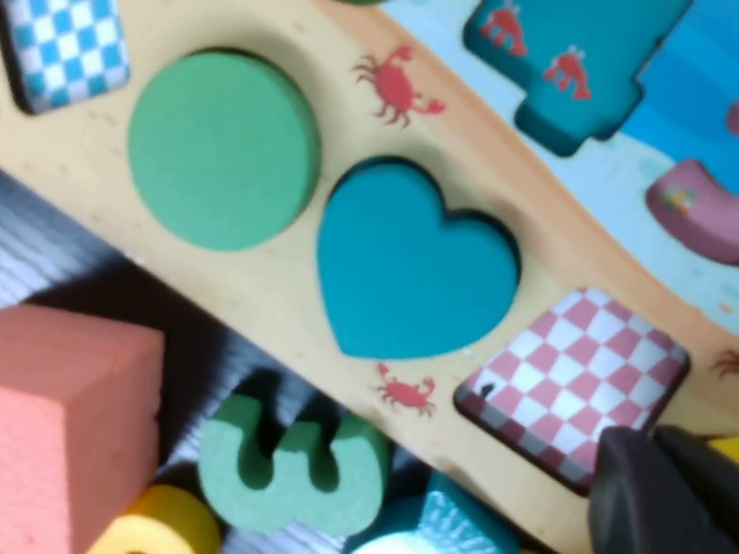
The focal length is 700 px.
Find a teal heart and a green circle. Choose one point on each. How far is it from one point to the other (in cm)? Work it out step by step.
Teal heart: at (404, 266), depth ≈ 9.5 cm
Green circle: at (221, 151), depth ≈ 9.3 cm
Gap in the image plane ≈ 2.9 cm
Depth gap = 9.5 − 9.3 = 0.2 cm
Distance = √(gap in the image plane² + depth gap²) = √(2.9² + 0.2²) = 2.9 cm
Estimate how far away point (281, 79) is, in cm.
9.0
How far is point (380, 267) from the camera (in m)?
0.10
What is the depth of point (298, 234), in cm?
10.0
